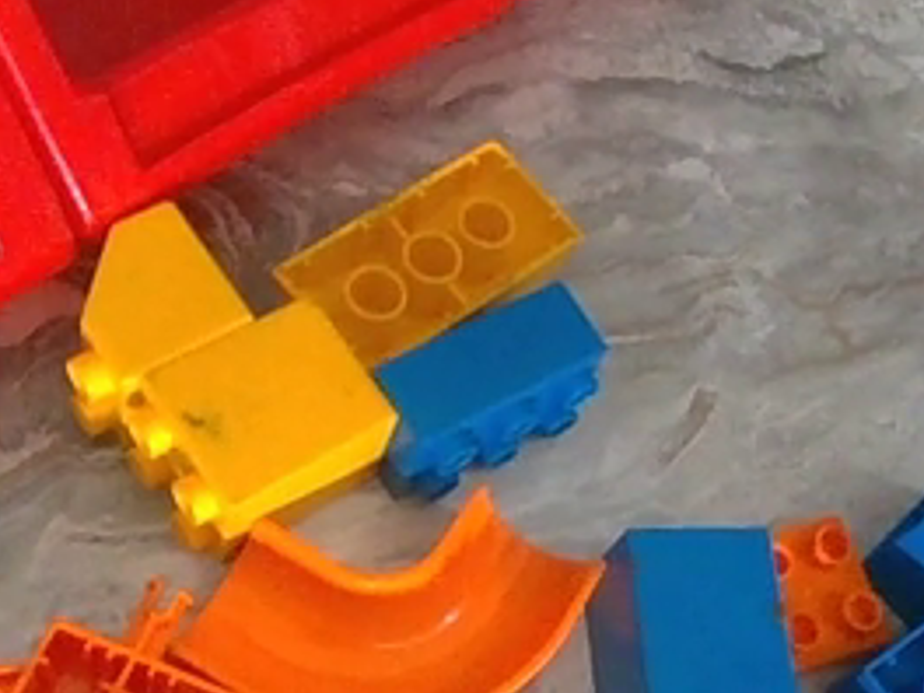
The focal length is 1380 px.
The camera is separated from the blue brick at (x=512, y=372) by 28.2 centimetres.
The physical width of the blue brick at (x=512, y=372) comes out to 2.8 centimetres.
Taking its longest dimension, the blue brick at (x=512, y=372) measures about 4.9 centimetres.
